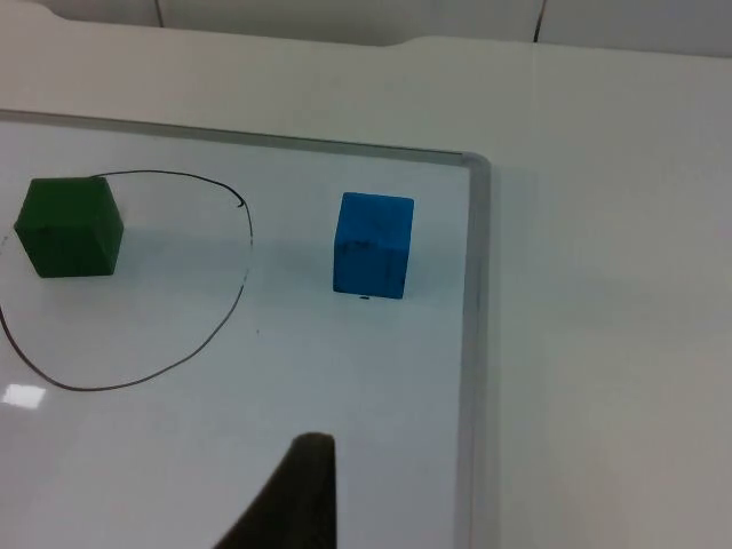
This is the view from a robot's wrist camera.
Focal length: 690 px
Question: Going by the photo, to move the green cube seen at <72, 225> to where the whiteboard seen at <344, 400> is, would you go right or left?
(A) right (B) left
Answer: (A) right

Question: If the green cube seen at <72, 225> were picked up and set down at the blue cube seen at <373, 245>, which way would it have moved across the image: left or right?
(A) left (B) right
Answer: (B) right

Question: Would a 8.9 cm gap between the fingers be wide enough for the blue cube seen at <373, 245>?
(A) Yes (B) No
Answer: (A) Yes

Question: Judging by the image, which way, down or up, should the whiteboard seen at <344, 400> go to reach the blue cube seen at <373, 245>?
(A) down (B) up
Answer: (B) up

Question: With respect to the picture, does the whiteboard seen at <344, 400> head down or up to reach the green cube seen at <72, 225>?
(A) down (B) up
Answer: (B) up

